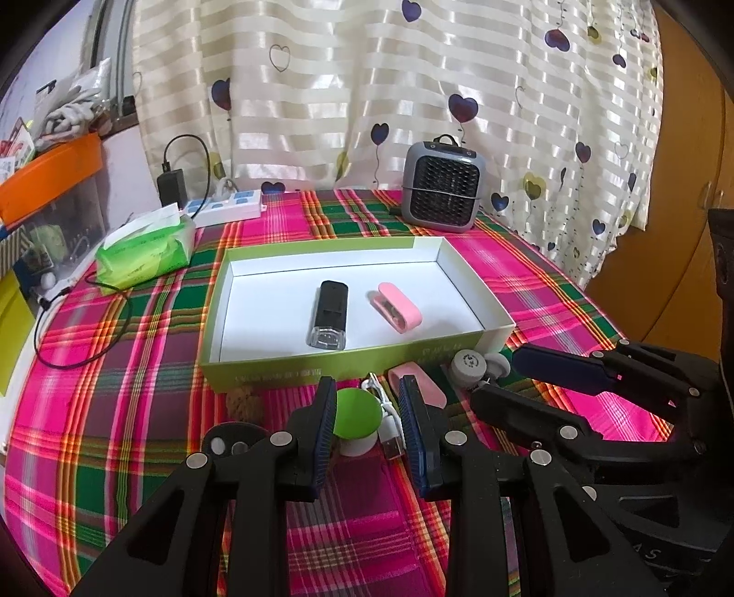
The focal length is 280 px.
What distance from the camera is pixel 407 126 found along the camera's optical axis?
1.492 feet

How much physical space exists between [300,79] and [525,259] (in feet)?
1.557

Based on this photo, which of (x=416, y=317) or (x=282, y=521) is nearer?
(x=282, y=521)

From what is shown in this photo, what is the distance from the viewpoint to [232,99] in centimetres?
32.1

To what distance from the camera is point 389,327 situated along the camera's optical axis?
0.809 ft

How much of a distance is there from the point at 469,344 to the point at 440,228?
0.828 feet

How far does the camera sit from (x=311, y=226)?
1.277 ft

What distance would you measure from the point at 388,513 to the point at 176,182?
488 mm

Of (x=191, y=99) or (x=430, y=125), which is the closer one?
(x=191, y=99)

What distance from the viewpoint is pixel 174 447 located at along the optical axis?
0.464 feet

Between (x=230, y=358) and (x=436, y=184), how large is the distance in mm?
342

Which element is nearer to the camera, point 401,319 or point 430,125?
point 401,319

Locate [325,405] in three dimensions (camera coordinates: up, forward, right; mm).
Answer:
(-34, 97, -15)

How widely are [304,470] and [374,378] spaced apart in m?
0.128

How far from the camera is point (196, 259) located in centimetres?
30.4

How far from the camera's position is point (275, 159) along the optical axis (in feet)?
1.437

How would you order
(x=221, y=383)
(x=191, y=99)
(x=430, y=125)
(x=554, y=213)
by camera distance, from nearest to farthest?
(x=221, y=383)
(x=191, y=99)
(x=430, y=125)
(x=554, y=213)

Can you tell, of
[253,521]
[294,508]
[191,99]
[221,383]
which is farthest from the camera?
[191,99]

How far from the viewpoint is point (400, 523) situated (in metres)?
0.129

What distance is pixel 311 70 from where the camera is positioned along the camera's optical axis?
344 millimetres

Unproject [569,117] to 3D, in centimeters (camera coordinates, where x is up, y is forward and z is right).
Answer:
(47.1, 42.9, 49.1)

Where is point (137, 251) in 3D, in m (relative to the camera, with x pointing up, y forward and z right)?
(0.073, 0.252, -0.278)

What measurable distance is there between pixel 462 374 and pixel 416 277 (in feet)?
0.458
